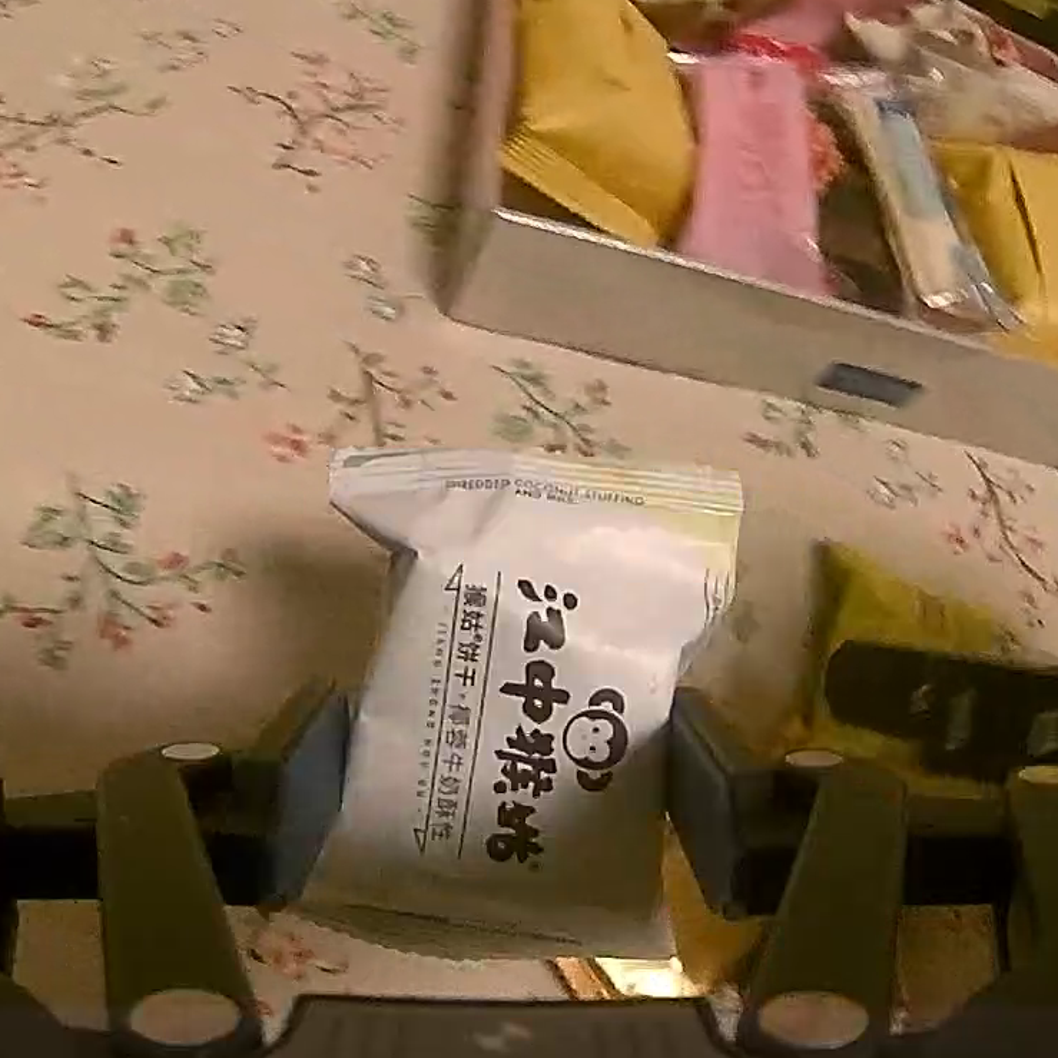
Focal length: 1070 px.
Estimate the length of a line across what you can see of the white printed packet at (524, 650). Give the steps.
Real span: about 6.9 cm
Edges: (504, 954), (537, 455)
Apparent span = sqrt((537 - 504)^2 + (954 - 455)^2) = 500 px
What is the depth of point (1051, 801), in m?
0.09
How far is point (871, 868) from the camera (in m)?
0.08
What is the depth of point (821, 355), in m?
0.29
